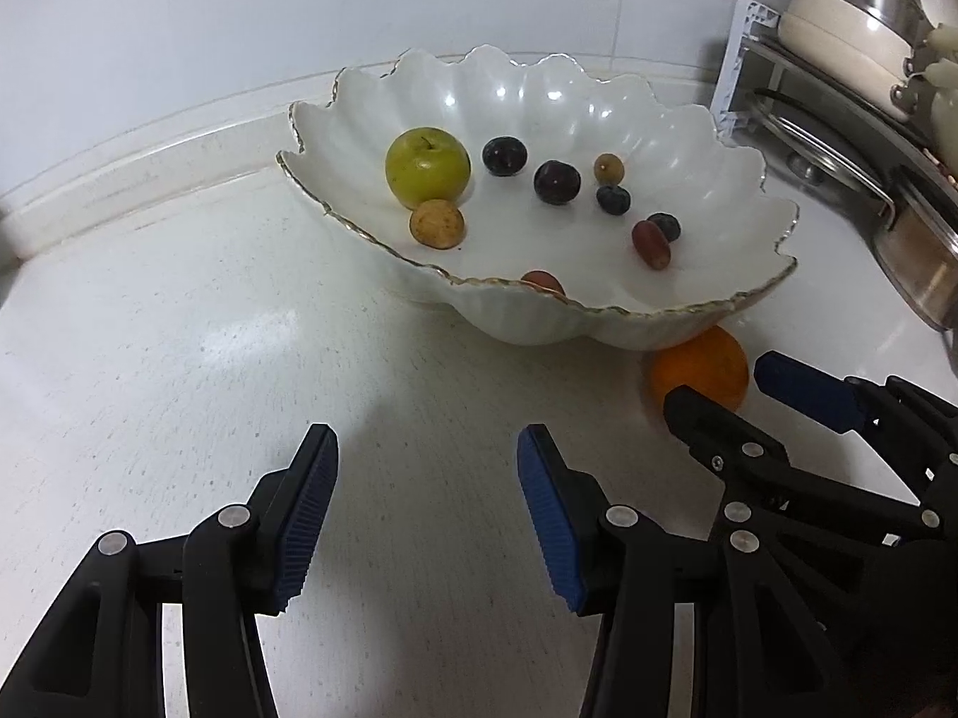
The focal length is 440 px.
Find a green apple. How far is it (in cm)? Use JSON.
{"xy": [426, 161], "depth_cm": 21.8}
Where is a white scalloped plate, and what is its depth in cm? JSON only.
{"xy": [571, 116], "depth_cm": 29.8}
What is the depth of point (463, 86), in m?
0.297
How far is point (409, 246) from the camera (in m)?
0.219
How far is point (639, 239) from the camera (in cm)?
21.8
